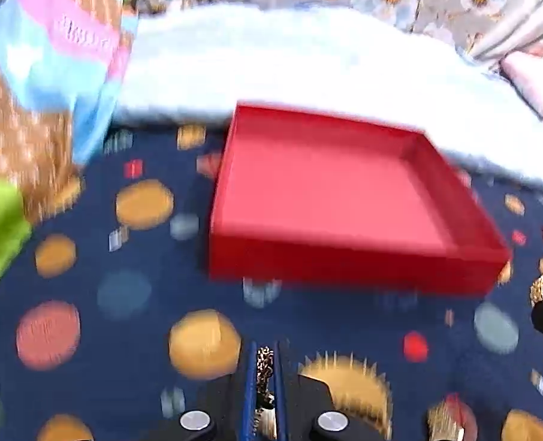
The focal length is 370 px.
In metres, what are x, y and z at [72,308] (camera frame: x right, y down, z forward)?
(-0.140, 0.059, 0.226)

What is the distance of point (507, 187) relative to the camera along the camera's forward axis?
48.3 centimetres

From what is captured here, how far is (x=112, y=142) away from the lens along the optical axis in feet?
1.374

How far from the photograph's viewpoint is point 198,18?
2.873 feet

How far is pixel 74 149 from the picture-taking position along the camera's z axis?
363 mm

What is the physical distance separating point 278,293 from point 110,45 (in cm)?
47.8

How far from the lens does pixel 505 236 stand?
37.1 centimetres

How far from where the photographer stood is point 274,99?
0.478 meters

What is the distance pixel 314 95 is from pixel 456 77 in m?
0.654

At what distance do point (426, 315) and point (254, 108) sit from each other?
0.298m

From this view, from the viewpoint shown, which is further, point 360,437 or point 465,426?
point 465,426

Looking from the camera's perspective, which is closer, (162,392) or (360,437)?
(360,437)

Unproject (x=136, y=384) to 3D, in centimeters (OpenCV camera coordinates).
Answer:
(-8.0, 9.6, 19.2)

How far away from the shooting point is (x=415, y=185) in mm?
422

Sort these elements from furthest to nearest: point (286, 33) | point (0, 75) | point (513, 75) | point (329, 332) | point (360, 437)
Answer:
point (513, 75), point (286, 33), point (0, 75), point (329, 332), point (360, 437)

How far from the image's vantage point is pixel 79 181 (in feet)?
1.140

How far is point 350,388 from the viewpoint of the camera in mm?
206

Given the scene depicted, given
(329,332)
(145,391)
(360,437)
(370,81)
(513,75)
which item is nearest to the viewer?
(360,437)

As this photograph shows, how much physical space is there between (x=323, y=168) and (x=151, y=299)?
9.91 inches

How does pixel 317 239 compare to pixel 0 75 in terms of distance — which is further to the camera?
pixel 0 75

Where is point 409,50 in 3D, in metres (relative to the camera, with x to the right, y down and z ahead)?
(0.411, -0.515, 0.969)

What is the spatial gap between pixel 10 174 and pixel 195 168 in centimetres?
19.1

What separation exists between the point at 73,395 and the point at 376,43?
1085mm
